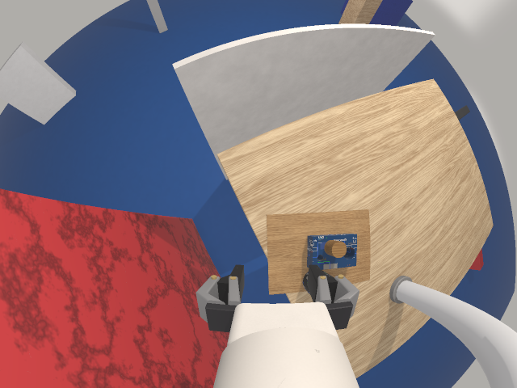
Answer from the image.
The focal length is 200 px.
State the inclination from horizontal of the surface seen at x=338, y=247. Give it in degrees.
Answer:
around 1 deg
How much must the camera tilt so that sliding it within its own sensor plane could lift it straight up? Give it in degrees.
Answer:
around 81 deg
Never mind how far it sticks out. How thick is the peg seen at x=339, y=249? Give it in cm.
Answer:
around 3.7 centimeters
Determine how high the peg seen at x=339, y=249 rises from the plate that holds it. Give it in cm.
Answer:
around 4.6 centimeters
